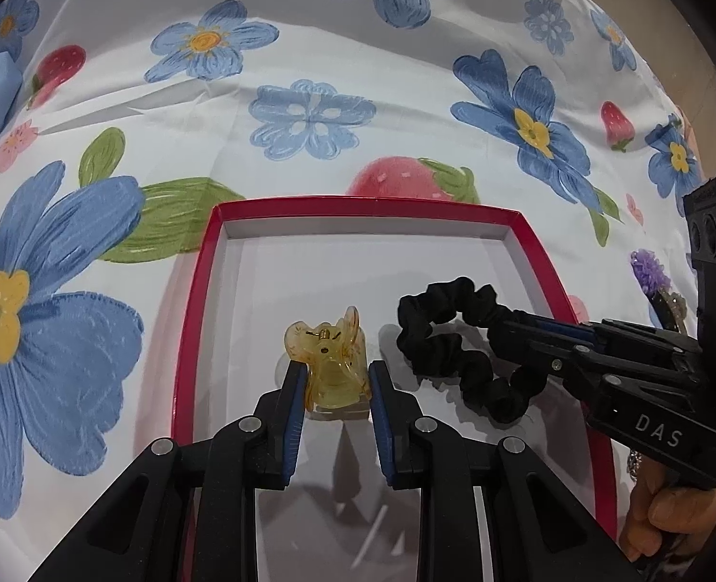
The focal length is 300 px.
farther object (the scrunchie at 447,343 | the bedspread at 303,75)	The bedspread
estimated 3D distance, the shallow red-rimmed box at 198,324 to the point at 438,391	12 centimetres
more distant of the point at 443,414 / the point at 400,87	The point at 400,87
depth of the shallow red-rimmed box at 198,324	13 centimetres
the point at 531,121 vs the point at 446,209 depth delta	14 centimetres
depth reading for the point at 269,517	10 centimetres
